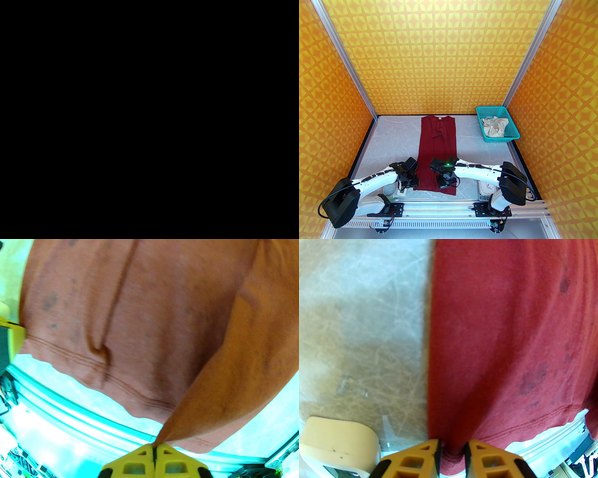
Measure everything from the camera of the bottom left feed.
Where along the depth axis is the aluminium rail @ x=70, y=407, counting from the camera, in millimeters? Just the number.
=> 170
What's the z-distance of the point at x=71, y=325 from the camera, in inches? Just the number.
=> 4.6
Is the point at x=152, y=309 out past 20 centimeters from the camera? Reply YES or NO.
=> NO
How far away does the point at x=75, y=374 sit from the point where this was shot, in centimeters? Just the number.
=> 13.3
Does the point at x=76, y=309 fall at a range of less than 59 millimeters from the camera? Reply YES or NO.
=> NO
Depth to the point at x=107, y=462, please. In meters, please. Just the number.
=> 0.211
